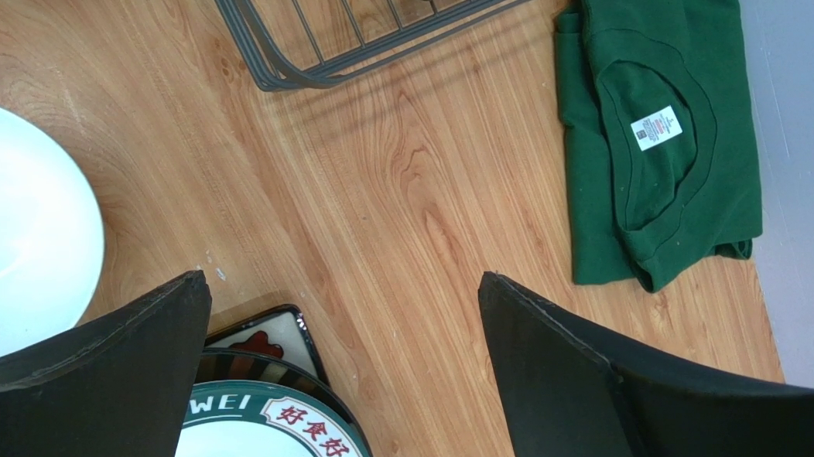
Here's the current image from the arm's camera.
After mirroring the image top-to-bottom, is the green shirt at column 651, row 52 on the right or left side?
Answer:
right
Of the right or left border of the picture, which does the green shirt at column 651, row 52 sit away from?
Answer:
left
